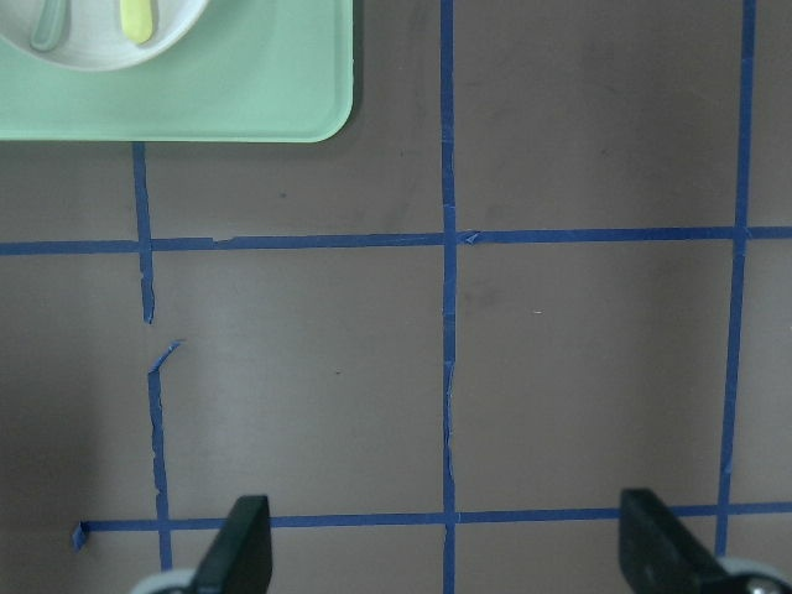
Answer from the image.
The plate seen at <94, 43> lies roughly 44.7 centimetres from the fingertips.
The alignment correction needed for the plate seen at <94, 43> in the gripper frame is 24.7 centimetres left and 22.3 centimetres up.
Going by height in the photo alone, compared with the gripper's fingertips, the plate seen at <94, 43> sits higher.
